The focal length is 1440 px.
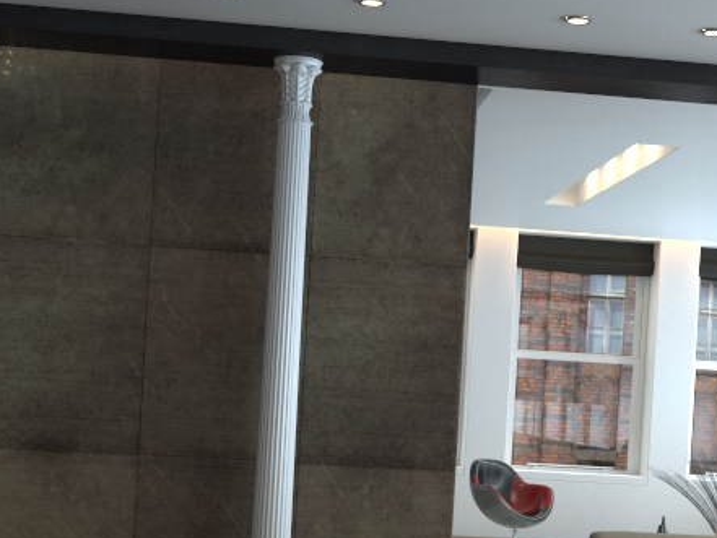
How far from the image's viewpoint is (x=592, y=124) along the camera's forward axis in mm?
8474

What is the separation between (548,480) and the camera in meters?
13.9

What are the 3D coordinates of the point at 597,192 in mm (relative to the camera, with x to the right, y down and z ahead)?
(1862, -593, 11254)

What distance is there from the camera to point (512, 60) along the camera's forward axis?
6762mm

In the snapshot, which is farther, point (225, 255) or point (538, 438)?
point (538, 438)

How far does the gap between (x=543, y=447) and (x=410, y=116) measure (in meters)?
7.66

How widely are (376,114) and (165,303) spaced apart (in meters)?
1.38

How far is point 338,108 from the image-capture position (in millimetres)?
7129

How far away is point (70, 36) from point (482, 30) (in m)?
1.86

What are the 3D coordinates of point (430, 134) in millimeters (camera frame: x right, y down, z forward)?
(353, -657, 7149)

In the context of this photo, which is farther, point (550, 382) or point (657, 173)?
point (550, 382)

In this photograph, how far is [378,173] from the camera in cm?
712

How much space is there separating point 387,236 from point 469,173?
51 centimetres

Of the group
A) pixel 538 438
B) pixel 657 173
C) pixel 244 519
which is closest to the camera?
pixel 244 519

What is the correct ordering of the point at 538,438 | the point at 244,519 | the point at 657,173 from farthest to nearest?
the point at 538,438, the point at 657,173, the point at 244,519

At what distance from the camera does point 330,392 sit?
702 cm

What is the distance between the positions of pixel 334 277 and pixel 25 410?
5.27 ft

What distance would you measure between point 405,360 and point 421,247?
0.56 meters

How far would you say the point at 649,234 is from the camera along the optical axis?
537 inches

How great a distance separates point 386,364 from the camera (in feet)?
23.1

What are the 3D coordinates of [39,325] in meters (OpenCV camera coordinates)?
(-1.51, 0.28, 6.95)

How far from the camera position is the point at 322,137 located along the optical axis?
7111 millimetres

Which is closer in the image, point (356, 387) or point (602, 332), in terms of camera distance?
point (356, 387)
